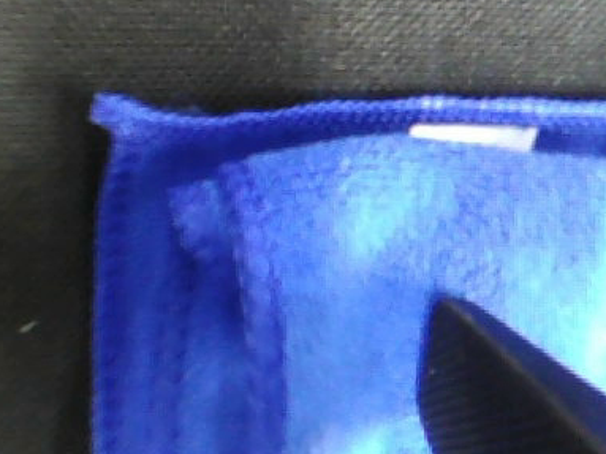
what correction lines the end effector up with the towel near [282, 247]? horizontal and vertical
Measure in centimetres.
1.6 cm right / 1.1 cm up
how far do the fingers have to go forward to get to the towel
Measure in centimetres.
1.5 cm
